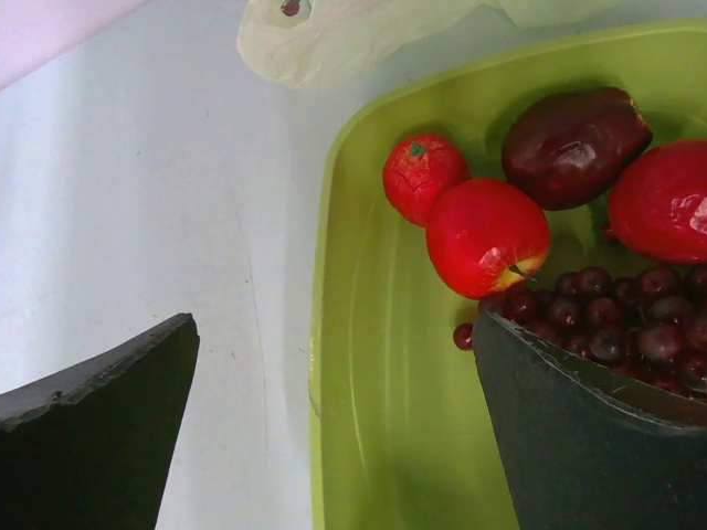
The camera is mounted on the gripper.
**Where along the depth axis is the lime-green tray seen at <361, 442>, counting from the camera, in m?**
0.333 m

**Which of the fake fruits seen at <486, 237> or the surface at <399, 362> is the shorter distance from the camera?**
The fake fruits seen at <486, 237>

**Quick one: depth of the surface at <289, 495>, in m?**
0.375 m

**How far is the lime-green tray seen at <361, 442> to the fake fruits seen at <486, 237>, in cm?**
16.4 cm

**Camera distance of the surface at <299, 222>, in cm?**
44.2 cm

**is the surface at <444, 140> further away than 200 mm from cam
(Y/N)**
Y

